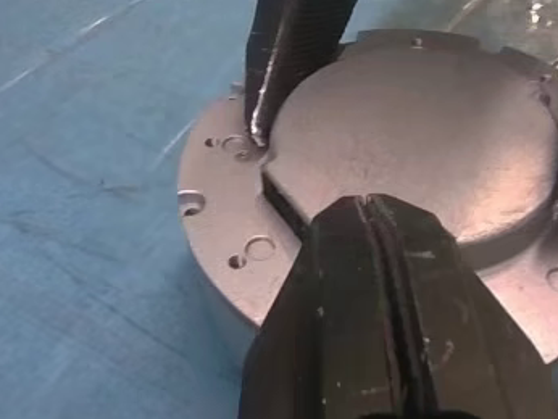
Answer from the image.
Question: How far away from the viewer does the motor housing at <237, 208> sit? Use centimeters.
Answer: The depth of the motor housing at <237, 208> is 12.4 cm.

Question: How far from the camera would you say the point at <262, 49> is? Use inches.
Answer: Along the camera's viewing axis, the point at <262, 49> is 5.2 in out.

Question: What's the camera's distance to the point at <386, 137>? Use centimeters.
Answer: The camera is separated from the point at <386, 137> by 12.4 cm.

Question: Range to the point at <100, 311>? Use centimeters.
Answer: From the viewpoint of this photo, the point at <100, 311> is 15.2 cm away.

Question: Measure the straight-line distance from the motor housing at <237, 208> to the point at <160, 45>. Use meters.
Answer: The distance of the motor housing at <237, 208> from the point at <160, 45> is about 0.117 m.

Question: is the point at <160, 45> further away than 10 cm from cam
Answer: yes

